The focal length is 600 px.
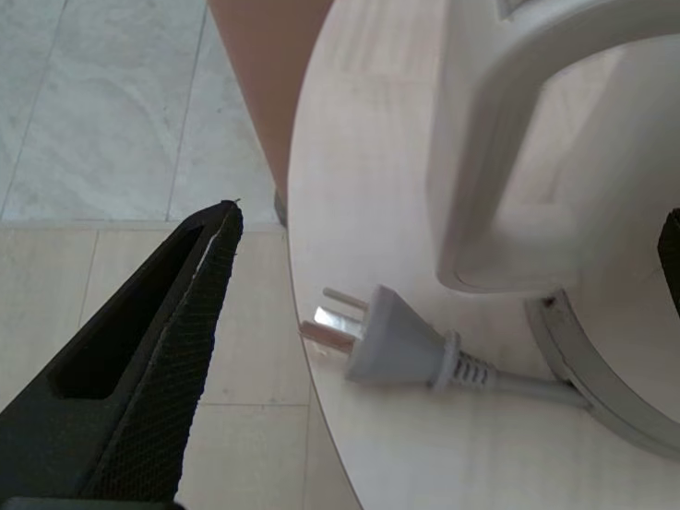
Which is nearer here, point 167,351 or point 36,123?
point 167,351

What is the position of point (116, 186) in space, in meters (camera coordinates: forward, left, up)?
(1.186, 0.420, 0.130)

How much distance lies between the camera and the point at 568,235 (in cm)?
17.1

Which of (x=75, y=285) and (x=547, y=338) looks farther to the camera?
(x=75, y=285)

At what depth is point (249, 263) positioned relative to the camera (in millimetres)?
1106

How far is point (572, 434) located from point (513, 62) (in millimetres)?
183

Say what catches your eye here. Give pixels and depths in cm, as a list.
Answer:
- plug (386, 348): 21.3 cm

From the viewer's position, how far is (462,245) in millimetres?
151

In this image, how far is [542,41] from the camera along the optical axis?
8.3 cm

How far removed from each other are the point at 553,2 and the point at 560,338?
0.166 m

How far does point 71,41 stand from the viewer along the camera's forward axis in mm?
1331

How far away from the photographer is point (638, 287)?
158 mm

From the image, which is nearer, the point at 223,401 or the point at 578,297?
the point at 578,297

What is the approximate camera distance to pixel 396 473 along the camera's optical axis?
22.5 cm

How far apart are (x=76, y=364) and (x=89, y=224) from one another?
45.58 inches

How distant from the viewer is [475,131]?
4.13 inches

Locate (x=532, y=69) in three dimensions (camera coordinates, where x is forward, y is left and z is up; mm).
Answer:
(89, -29, 28)

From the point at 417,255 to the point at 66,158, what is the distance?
3.707ft
